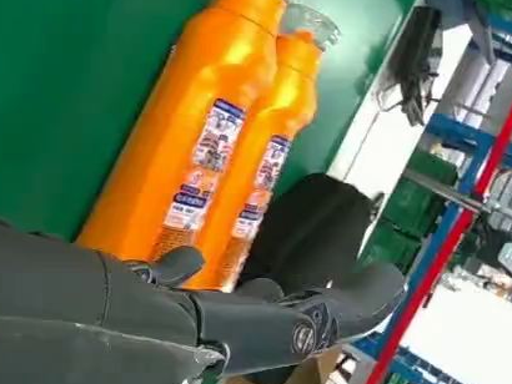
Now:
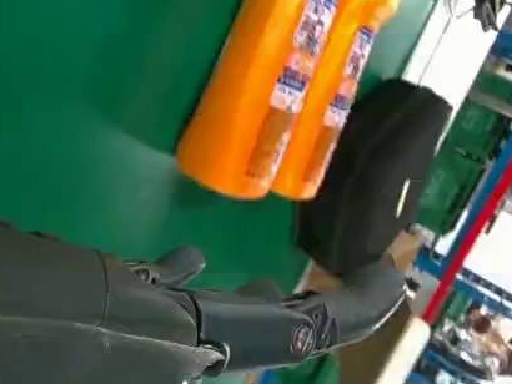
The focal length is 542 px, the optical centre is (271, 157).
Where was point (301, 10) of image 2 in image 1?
[202, 126]
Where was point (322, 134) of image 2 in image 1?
[231, 244]
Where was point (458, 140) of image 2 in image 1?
[395, 218]
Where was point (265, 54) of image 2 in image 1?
[160, 171]
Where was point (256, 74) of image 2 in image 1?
[150, 192]
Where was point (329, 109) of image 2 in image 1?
[237, 220]
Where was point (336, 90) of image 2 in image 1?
[246, 201]
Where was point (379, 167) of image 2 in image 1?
[297, 271]
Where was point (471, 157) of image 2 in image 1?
[407, 235]
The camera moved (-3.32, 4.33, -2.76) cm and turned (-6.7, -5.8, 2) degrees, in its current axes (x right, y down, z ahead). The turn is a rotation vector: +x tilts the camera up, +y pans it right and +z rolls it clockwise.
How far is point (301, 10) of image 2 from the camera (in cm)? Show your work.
Match in image 1: (202, 126)
Lens distortion: small
With the camera's turn undone = (202, 126) rotated by (6.7, 5.8, -2) degrees = (255, 64)
Shift in y = 64 - 10 = 54 px
Pixels from centre = 64 - 157 = -93 px
Depth = (focal length * move down - pixels from centre * move ahead) / shift = (542 * 4.33 - (-93) * (-2.76)) / 54 = (2346.86 - 256.68) / 54 = 2090.18 / 54 = 38.7 cm
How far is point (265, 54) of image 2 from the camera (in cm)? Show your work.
Match in image 1: (160, 171)
Lens distortion: small
With the camera's turn undone = (160, 171) rotated by (6.7, 5.8, -2) degrees = (215, 111)
Shift in y = 111 - 54 = 57 px
Pixels from centre = 111 - 157 = -46 px
Depth = (focal length * move down - pixels from centre * move ahead) / shift = (542 * 4.33 - (-46) * (-2.76)) / 57 = (2346.86 - 126.96) / 57 = 2219.9 / 57 = 38.9 cm
